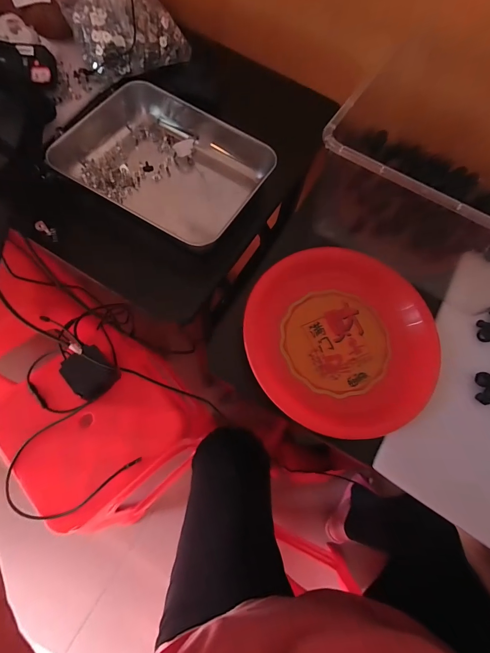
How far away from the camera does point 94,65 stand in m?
0.474

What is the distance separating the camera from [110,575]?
2.882 feet

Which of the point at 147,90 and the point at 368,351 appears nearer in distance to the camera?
the point at 368,351

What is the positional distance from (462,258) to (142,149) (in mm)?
497

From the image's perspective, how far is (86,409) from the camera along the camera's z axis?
23.35 inches

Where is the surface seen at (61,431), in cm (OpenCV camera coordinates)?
(-33.9, 19.3, 57.2)

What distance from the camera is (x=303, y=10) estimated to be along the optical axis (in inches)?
21.65

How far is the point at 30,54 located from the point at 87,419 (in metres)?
0.580

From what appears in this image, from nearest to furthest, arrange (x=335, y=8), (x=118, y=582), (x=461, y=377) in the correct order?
1. (x=461, y=377)
2. (x=335, y=8)
3. (x=118, y=582)

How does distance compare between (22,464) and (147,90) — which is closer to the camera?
(147,90)

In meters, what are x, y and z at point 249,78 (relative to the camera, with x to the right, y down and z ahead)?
(0.007, -0.392, 0.491)

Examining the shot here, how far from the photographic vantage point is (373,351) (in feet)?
1.267

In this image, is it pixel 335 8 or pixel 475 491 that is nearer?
pixel 475 491

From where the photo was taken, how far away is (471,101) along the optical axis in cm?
46.0

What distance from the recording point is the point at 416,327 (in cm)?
38.7

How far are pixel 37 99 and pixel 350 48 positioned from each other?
51.7 centimetres

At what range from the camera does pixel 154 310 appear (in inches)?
18.48

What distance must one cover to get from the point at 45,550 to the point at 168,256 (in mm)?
909

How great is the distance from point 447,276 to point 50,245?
536 millimetres

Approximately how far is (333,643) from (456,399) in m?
0.280

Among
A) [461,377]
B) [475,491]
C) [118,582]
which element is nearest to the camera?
[475,491]

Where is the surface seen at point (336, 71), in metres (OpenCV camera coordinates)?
(0.166, -0.462, 0.562)

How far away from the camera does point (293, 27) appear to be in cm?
57.1
